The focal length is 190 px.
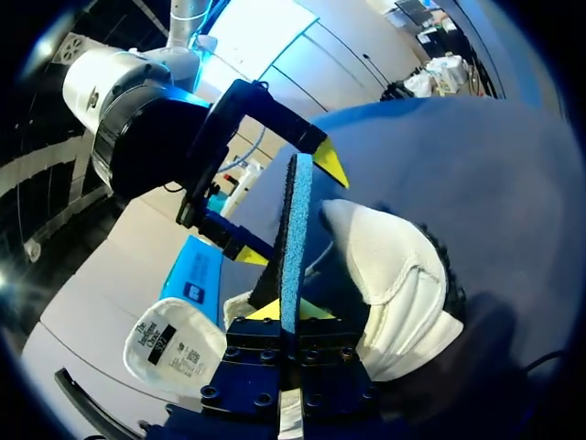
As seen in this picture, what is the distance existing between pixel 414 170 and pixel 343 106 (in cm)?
210.0

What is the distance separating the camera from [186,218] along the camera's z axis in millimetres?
151

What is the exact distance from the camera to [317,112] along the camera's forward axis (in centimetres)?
184.8

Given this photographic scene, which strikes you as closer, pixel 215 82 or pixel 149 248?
pixel 215 82

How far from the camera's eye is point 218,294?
47.6 centimetres

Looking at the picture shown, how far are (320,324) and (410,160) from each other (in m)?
0.232

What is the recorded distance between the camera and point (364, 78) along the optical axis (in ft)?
5.321

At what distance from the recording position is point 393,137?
0.855ft

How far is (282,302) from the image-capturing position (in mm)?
77

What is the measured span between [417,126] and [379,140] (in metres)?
0.077

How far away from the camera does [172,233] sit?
2298 millimetres

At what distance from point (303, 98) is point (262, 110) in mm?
2065

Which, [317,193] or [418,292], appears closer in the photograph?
[418,292]

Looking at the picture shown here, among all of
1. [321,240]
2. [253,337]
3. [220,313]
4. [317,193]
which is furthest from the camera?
[220,313]

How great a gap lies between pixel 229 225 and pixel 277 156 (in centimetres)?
76.8

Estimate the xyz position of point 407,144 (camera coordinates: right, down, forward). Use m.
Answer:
(0.168, -0.116, 0.226)

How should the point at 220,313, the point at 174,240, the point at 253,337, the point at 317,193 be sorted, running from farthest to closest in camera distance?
1. the point at 174,240
2. the point at 220,313
3. the point at 317,193
4. the point at 253,337

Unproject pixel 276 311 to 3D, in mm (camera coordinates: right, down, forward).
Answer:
(-7, 43, 89)

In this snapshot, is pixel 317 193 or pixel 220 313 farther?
pixel 220 313

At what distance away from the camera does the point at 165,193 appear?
2190 millimetres

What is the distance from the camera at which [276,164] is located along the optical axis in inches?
30.31

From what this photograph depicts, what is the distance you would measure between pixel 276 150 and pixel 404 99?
1883 mm

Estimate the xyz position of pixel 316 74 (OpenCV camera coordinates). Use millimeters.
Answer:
(263, -1583, 1591)
